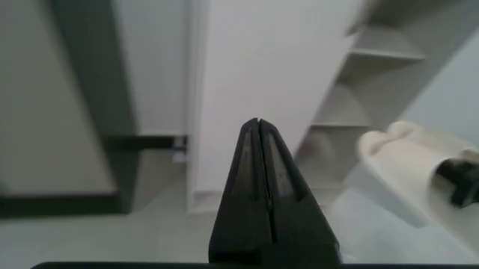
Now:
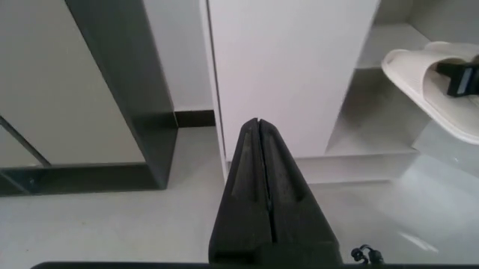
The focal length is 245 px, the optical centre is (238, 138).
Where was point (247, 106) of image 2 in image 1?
[215, 149]
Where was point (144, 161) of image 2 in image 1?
[113, 189]
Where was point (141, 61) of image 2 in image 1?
[119, 98]
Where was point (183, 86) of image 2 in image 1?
[152, 116]
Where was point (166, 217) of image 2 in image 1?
[130, 241]
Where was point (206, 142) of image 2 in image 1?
[168, 167]
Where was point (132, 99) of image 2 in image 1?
[111, 135]
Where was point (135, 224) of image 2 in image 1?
[98, 249]
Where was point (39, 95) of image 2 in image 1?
[20, 131]
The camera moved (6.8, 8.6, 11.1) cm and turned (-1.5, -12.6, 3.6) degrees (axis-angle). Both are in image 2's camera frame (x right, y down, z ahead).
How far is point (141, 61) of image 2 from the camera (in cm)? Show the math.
Match in image 1: (119, 98)
Lens distortion: small
Without the rotation = (119, 98) rotated by (1.5, 12.6, -3.6) degrees = (177, 100)
Shift in y = 100 - 61 = 39 px
Pixels from centre = 100 - 138 = -38 px
Depth = (focal length * move down - pixels from centre * move ahead) / shift = (245 * 8.6 - (-38) * 11.1) / 39 = (2107 - (-421.8)) / 39 = 2528.8 / 39 = 64.8 cm
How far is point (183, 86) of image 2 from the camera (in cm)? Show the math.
Match in image 1: (152, 116)
Lens distortion: small
Without the rotation = (152, 116) rotated by (1.5, 12.6, -3.6) degrees = (208, 114)
Shift in y = 114 - 86 = 28 px
Pixels from centre = 114 - 138 = -24 px
Depth = (focal length * move down - pixels from centre * move ahead) / shift = (245 * 8.6 - (-24) * 11.1) / 28 = (2107 - (-266.4)) / 28 = 2373.4 / 28 = 84.8 cm
